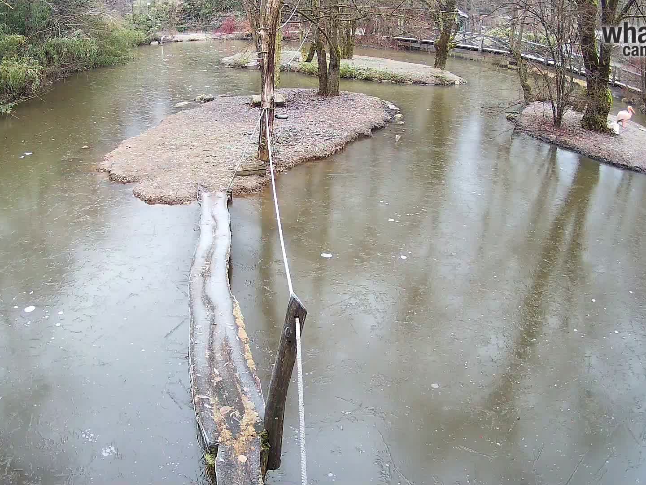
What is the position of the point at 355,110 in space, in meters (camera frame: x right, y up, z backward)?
(0.74, 3.09, -13.03)

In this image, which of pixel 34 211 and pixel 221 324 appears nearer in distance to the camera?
pixel 221 324

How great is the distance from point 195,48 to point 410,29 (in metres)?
9.20

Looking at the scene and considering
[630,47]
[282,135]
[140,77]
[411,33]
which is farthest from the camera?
[411,33]

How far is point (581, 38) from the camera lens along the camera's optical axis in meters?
11.6

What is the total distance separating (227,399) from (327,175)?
5.90 m

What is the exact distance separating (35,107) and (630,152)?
13.5m

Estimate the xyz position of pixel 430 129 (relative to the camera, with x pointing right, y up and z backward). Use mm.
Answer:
(2369, 2500, -12450)

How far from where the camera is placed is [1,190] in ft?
27.7

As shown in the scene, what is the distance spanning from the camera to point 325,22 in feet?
41.1

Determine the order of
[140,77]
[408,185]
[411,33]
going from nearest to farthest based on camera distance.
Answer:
[408,185] → [140,77] → [411,33]

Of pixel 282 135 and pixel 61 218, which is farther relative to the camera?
pixel 282 135

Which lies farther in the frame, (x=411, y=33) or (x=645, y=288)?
(x=411, y=33)

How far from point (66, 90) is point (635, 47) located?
14738 millimetres

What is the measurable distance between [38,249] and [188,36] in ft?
76.2

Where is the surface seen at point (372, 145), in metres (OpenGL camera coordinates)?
(0.97, 1.93, -11.13)

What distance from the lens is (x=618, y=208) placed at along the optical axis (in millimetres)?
8765

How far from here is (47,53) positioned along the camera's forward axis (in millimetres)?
15893

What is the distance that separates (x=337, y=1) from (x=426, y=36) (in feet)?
32.5

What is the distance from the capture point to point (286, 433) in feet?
13.7

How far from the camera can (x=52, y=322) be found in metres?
5.32

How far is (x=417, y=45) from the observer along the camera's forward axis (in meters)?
24.7

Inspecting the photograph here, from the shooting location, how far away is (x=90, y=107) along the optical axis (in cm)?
1352
